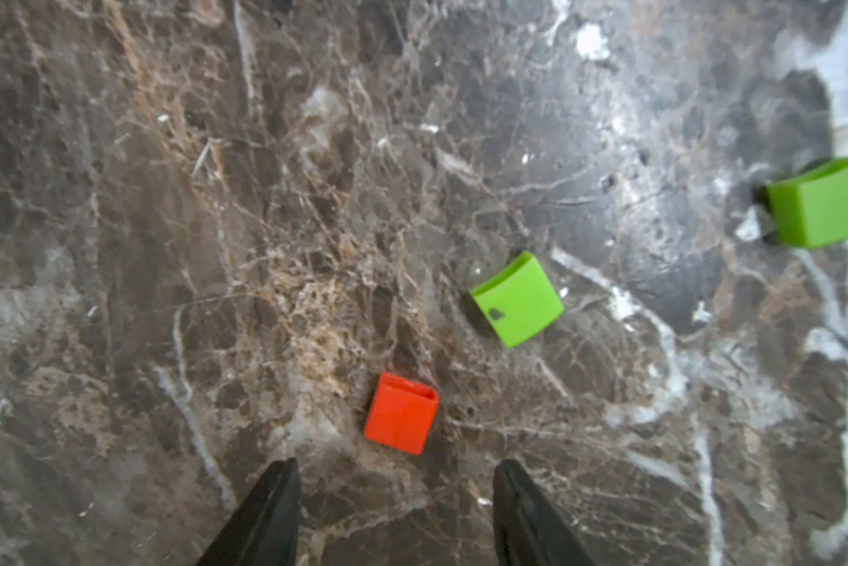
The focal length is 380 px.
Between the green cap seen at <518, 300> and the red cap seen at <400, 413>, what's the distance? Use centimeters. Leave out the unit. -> 4
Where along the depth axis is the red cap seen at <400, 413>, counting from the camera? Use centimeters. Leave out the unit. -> 11
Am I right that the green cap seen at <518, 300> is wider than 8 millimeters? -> Yes.
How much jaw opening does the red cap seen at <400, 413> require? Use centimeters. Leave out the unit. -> 2
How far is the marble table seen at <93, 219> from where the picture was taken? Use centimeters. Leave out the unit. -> 10
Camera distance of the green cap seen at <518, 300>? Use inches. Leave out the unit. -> 4
